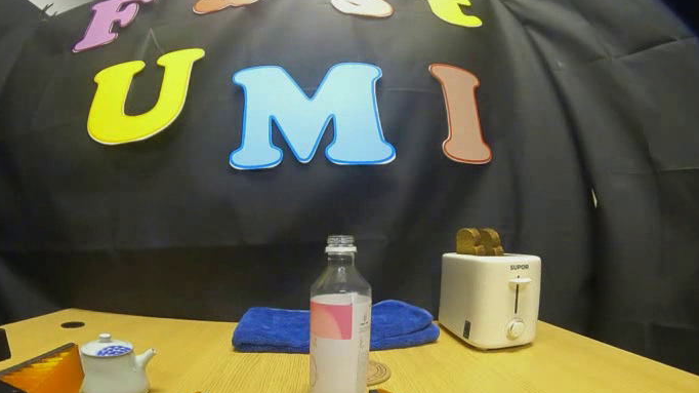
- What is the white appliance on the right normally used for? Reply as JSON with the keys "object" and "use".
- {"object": "toaster", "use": "toasting slices of bread"}
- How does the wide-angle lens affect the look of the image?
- It looks curved and distorted, especially towards the edges.
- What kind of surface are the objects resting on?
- They are resting on a light wood-coloured tabletop.
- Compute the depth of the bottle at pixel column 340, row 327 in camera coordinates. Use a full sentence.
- Seen from the camera, the bottle at pixel column 340, row 327 lies at a depth of 26.1 centimetres.
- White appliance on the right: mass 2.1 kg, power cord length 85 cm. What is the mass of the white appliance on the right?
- The white appliance on the right has a mass of 2.1 kg.
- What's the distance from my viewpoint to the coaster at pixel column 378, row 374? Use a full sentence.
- The range from the camera to the coaster at pixel column 378, row 374 is 35.3 centimetres.
